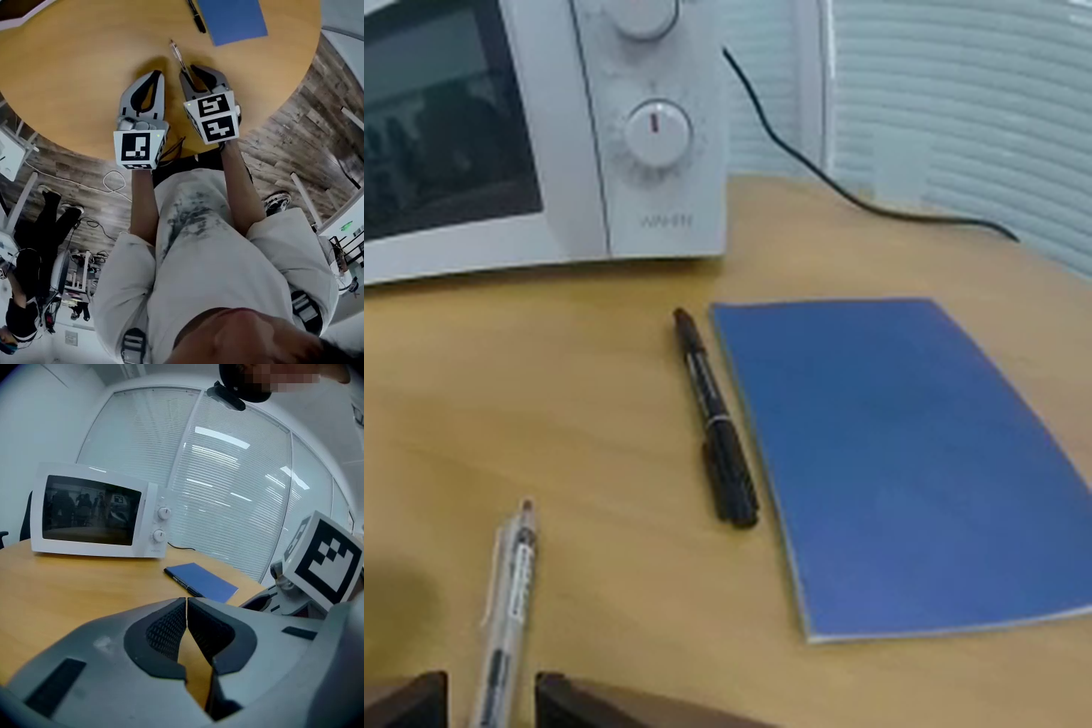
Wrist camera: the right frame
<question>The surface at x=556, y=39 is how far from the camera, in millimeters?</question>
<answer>230 mm</answer>
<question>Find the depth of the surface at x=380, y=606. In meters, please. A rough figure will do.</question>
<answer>0.11 m</answer>
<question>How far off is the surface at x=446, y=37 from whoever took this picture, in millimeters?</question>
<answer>227 mm</answer>
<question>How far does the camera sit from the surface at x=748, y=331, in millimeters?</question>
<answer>274 mm</answer>
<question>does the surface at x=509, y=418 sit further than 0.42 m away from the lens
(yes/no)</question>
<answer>No</answer>
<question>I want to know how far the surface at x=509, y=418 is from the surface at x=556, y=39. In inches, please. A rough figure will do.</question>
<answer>9 in</answer>
